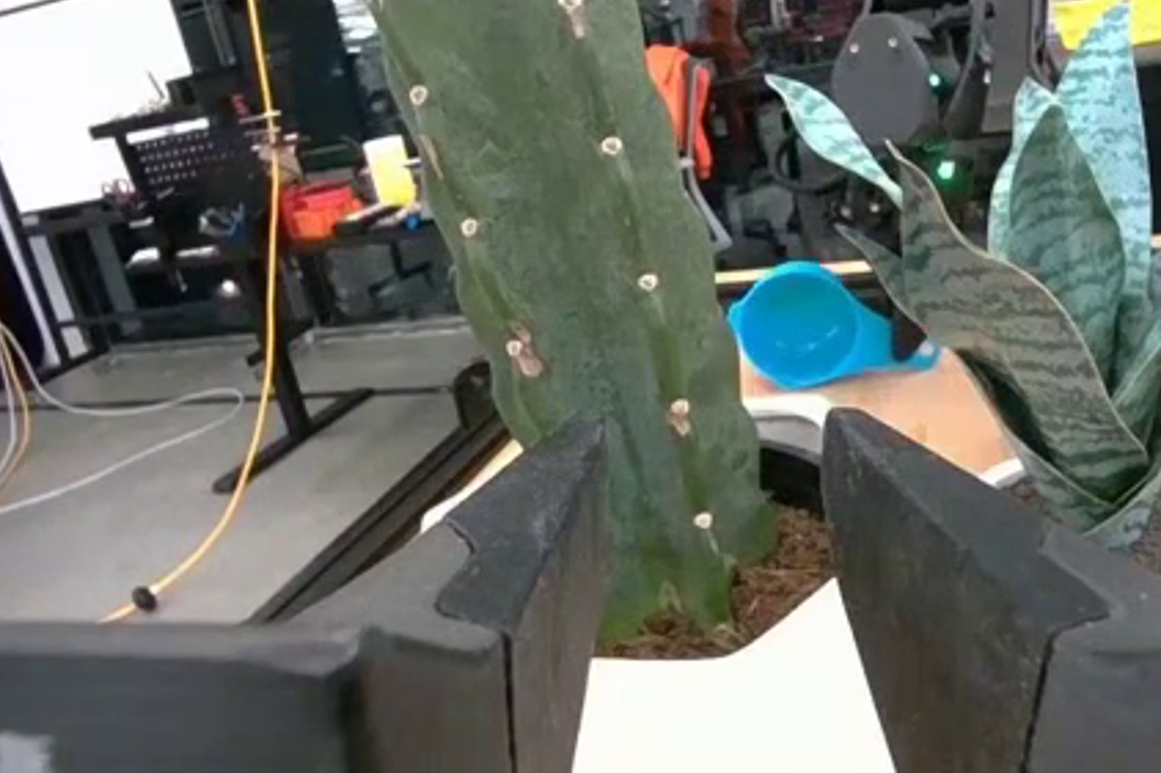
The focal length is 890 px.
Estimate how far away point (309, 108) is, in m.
3.28
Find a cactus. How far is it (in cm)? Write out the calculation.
Position in the image: (515, 171)
Opposite edges: (438, 230), (676, 154)
Size in pixels = √((676 − 438)² + (230 − 154)²) = 250 px
True size ≈ 5.7 cm
Distance = focal length × true size ÷ size in pixels = 890 × 5.7 ÷ 250 = 20.3 cm
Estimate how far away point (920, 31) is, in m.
0.53
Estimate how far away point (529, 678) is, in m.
0.06
